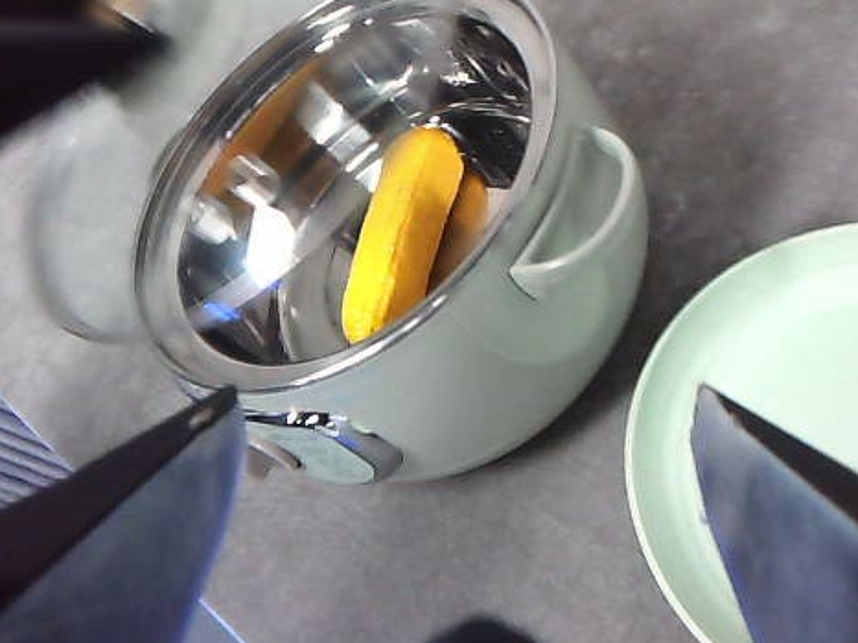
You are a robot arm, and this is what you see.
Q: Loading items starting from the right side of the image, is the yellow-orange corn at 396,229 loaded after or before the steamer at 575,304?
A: after
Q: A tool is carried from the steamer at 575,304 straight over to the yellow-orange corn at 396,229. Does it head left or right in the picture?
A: left
